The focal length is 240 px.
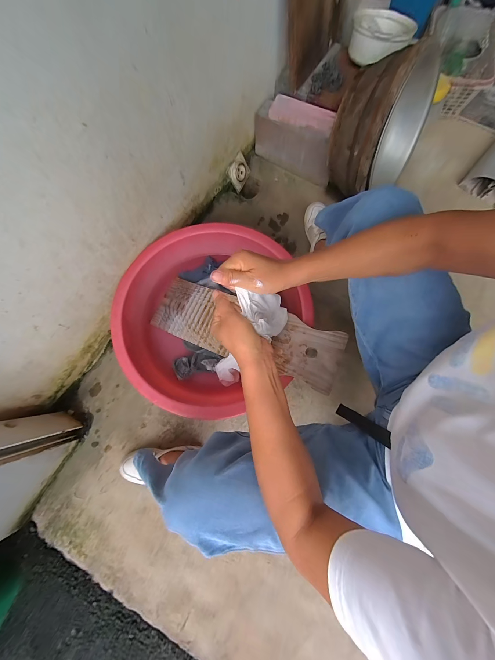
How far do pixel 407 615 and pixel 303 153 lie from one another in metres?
1.100

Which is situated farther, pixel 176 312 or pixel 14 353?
pixel 176 312

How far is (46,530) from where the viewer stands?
27.90 inches

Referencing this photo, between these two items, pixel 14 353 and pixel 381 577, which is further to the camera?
pixel 14 353

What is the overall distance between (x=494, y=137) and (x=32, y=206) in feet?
5.027

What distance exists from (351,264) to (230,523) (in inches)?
14.60

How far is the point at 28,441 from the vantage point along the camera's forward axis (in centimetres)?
55.3

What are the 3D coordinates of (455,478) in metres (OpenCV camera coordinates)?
(0.169, 0.120, 0.196)

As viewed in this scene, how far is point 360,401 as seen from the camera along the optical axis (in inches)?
28.11

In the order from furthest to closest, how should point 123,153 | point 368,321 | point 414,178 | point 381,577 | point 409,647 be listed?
point 414,178, point 123,153, point 368,321, point 381,577, point 409,647

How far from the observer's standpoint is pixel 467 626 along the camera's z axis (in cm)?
13.4

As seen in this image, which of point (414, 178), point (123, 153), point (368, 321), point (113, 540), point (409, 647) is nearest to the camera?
point (409, 647)

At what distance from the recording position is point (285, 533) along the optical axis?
25.7 cm

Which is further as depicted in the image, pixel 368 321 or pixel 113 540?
pixel 113 540

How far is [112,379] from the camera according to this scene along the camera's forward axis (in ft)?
2.550

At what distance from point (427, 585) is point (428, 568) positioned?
0.73 inches

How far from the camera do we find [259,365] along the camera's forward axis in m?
0.310

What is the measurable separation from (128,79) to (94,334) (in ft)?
1.980

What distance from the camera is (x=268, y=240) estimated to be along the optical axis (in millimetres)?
708

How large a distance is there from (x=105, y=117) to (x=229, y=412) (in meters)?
0.654

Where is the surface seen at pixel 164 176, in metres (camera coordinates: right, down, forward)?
(-0.220, -0.407, 0.636)

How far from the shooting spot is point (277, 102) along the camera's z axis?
0.787 meters

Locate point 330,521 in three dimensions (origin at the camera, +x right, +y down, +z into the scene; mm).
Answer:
(88, 202, 255)
